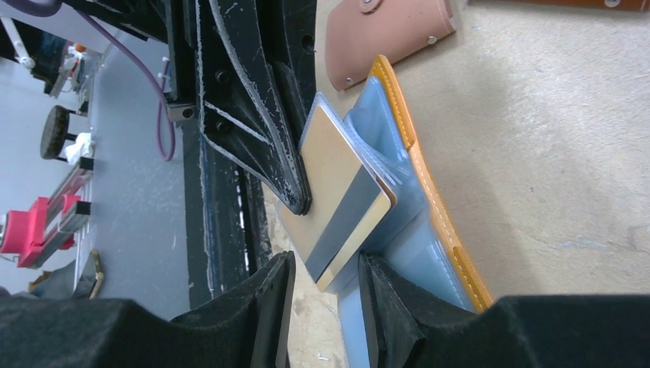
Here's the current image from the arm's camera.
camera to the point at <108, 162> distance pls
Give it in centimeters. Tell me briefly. About 69.7 cm from the camera.
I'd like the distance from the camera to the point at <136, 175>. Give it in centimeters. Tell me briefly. Depth: 57.3 cm.
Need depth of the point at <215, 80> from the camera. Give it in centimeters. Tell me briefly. 17.3 cm.
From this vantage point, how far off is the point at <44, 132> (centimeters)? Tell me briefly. Approximately 218.1 cm.
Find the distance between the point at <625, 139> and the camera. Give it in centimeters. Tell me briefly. Depth: 16.6 cm.
